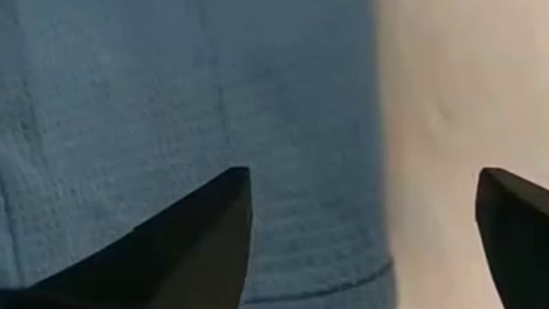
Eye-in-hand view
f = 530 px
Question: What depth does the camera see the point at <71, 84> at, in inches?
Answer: 7.2

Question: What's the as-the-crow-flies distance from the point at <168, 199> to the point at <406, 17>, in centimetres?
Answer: 9.7

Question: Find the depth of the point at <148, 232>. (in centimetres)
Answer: 7.8

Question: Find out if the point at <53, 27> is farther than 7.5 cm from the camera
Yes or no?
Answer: yes

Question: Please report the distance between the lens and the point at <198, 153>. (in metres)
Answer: 0.175

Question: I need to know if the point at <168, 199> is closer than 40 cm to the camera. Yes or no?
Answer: yes

